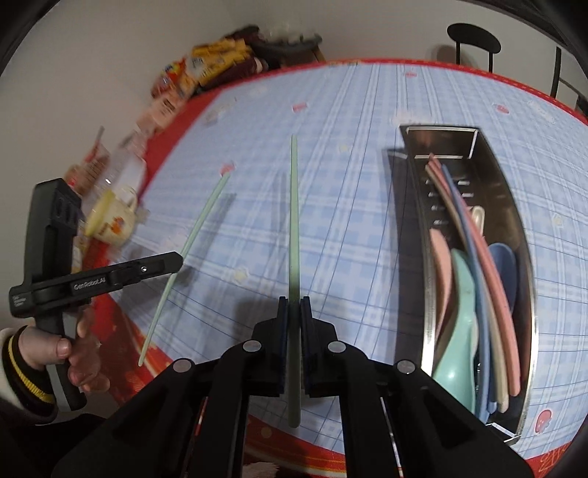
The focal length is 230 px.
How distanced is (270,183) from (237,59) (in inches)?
29.00

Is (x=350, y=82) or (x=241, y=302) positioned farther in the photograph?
(x=350, y=82)

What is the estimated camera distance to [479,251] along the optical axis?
13.1 centimetres

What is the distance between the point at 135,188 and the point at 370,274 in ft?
1.572

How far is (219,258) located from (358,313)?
165 millimetres

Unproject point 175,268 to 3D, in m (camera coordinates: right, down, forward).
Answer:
(-0.111, 0.022, 0.194)

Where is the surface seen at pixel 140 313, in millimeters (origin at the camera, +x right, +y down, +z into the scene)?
(-226, 102, 269)

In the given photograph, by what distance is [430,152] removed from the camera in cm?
20.6

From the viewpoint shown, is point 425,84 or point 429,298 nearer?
point 429,298

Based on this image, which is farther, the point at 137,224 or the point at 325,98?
the point at 137,224

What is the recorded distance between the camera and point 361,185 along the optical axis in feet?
0.737

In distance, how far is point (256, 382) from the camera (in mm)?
65

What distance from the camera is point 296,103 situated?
34.8 centimetres

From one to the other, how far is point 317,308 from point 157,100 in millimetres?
855

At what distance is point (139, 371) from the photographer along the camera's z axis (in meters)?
0.226

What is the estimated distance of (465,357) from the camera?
0.099 metres

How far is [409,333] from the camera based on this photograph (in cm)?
15.0

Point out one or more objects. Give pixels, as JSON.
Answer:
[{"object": "steel tray", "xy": [511, 207]}]
